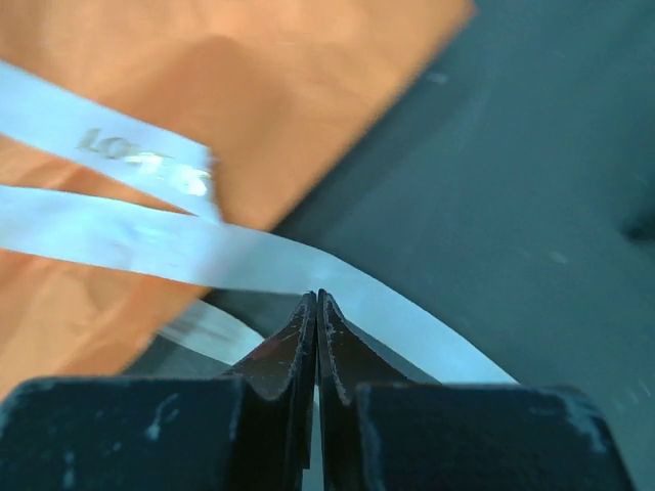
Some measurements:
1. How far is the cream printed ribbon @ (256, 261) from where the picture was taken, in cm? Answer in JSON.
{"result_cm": 17.5}
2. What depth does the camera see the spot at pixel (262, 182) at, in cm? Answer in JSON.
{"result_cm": 16.1}
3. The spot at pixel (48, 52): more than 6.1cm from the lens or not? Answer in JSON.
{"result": true}
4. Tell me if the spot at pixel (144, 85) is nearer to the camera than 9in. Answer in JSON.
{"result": true}
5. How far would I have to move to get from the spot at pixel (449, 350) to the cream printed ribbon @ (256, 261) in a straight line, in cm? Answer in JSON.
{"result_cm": 10.3}
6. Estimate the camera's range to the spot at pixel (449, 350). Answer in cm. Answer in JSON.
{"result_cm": 19.6}
